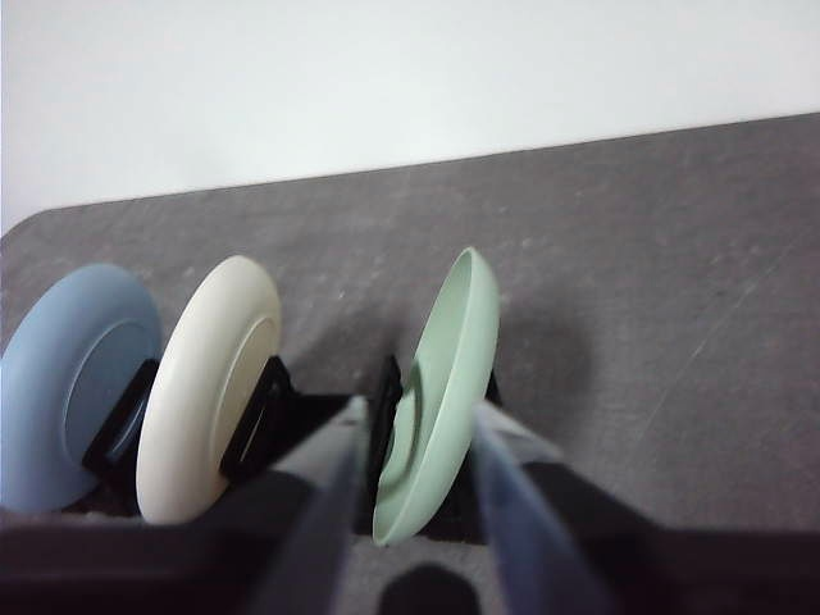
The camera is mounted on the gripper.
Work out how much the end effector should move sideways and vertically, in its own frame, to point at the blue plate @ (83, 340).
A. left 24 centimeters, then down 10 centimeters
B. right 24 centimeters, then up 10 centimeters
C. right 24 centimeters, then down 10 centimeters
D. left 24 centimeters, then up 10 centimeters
A
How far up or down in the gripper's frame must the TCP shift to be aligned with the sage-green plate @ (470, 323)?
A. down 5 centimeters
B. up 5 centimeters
A
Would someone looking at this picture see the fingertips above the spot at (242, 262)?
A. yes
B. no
B
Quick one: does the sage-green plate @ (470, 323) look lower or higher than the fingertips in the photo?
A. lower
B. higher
B
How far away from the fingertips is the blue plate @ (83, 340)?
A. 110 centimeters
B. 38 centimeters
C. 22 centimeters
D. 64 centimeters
B
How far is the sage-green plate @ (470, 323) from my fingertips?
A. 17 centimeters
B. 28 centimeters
A
